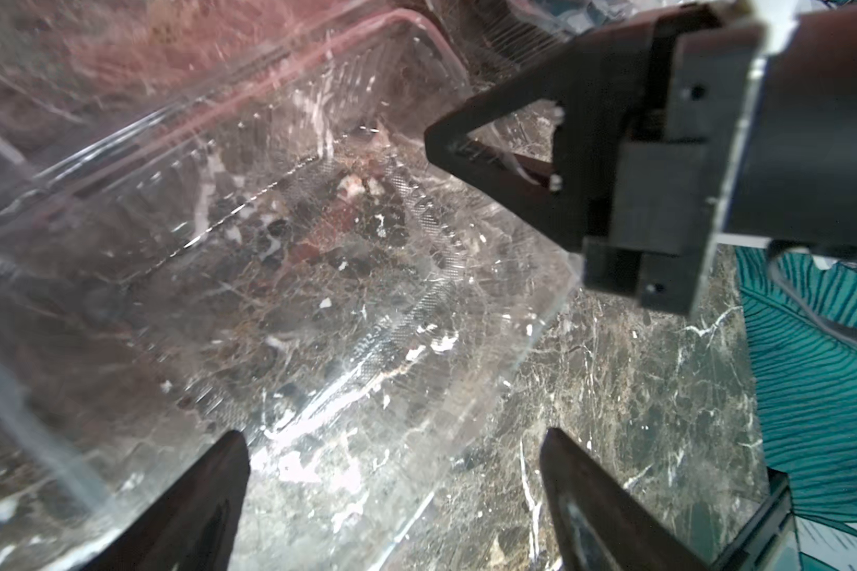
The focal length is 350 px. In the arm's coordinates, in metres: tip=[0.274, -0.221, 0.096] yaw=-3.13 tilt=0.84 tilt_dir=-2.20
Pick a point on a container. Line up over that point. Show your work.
Container: pixel (241, 269)
Spot straight below the gripper: (294, 393)
Offset right in the image ~ -0.026 m
Offset up in the image ~ 0.052 m
Image right, in the arm's axes = (cos(yaw), sin(yaw)) = (cos(-3.13), sin(-3.13)) = (-1.000, -0.012)
Image up, in the arm's axes = (-sin(yaw), cos(yaw)) = (0.012, -1.000)
Move = offset right * image right + offset up * image up = -0.026 * (-1.000, -0.012) + 0.052 * (0.012, -1.000) = (0.027, -0.052) m
New position = tip + move = (0.274, -0.221) + (0.027, -0.052) = (0.301, -0.273) m
Length of the move = sqrt(0.027**2 + (-0.052)**2) = 0.059 m
Lined up to begin with (within 0.02 m)? 0.059 >= 0.02, so no
